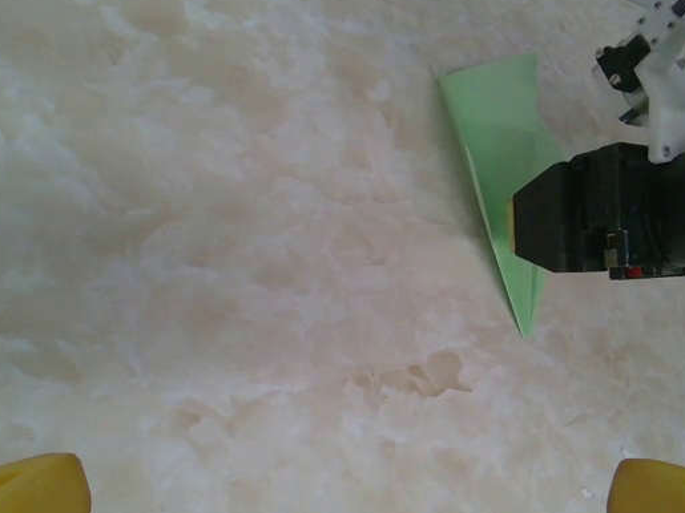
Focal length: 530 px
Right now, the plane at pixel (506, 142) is 14.3 inches from the gripper tips.
